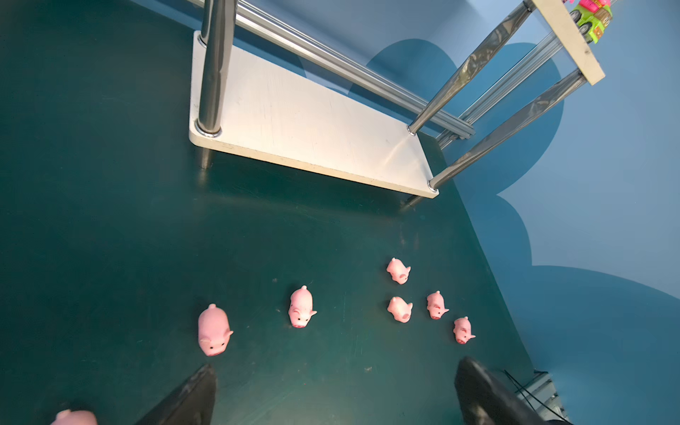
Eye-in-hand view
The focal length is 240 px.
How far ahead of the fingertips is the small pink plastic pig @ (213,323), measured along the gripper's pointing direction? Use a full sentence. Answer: The approach-axis offset between the TCP and the small pink plastic pig @ (213,323) is 12.9 centimetres.
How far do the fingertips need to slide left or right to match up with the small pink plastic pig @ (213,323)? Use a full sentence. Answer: The left/right gap between the gripper fingers and the small pink plastic pig @ (213,323) measures 12.8 centimetres to the left.
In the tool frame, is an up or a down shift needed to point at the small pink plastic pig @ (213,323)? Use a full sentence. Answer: In the gripper frame, the vertical direction toward the small pink plastic pig @ (213,323) is down.
